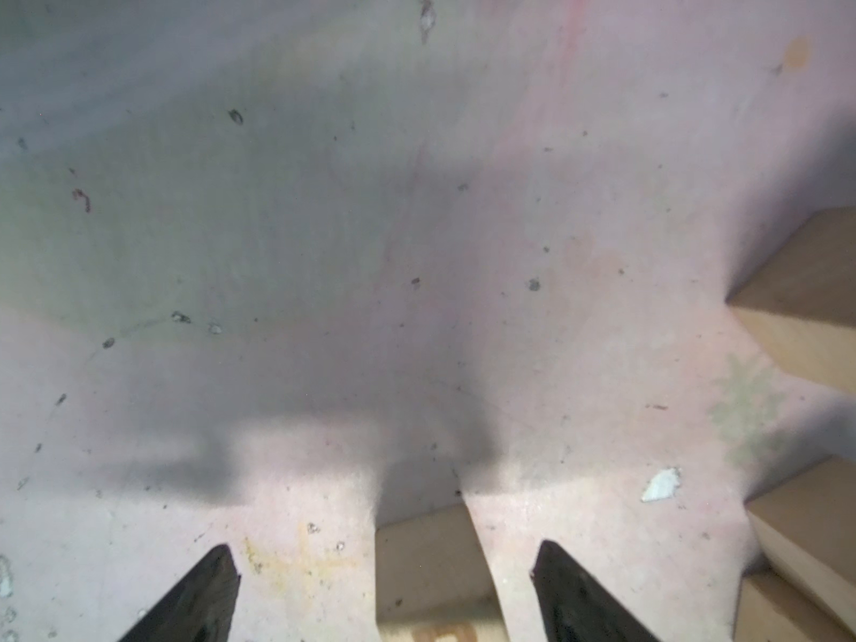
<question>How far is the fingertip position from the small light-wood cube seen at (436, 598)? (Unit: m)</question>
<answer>0.018 metres</answer>
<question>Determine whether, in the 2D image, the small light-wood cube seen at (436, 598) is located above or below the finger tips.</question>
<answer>below</answer>
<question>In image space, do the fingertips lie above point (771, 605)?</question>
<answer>yes</answer>
